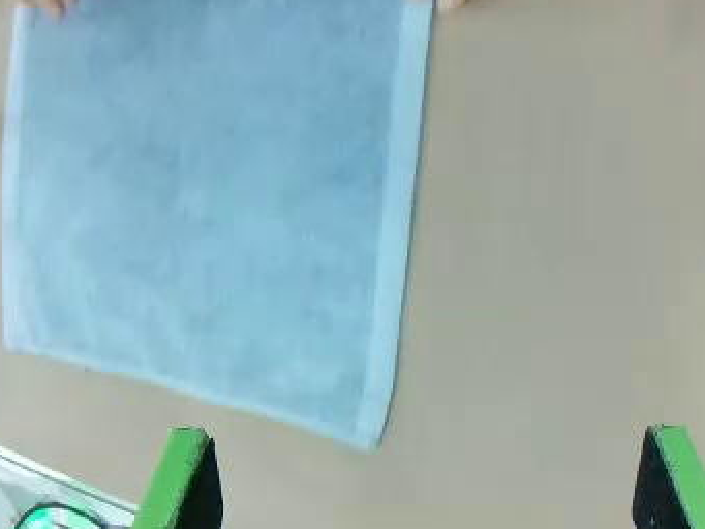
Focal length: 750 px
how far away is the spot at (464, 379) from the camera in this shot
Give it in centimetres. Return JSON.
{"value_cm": 44.5}
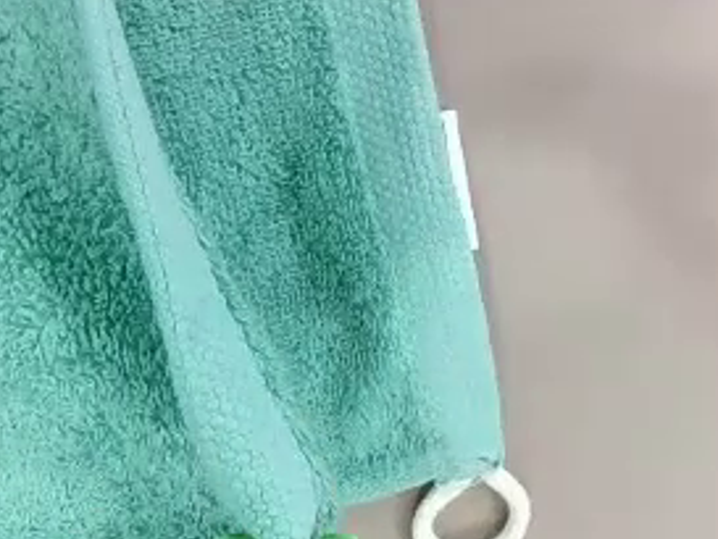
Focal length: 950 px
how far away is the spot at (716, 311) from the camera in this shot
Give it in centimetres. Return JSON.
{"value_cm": 22.9}
